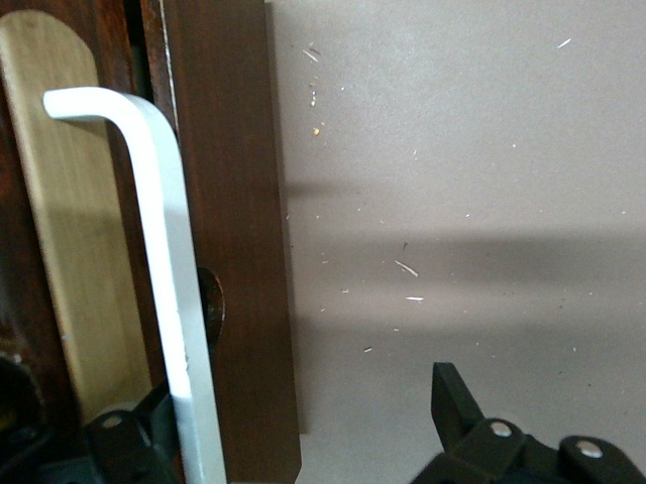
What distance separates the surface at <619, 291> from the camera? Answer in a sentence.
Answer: Its depth is about 22.5 centimeters.
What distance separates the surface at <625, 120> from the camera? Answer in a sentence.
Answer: Its depth is about 20.6 centimeters.
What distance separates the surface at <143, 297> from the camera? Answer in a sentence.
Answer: Its depth is about 14.3 centimeters.
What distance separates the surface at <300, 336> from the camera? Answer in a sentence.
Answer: Its depth is about 28.5 centimeters.
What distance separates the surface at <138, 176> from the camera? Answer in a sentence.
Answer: Its depth is about 10.6 centimeters.
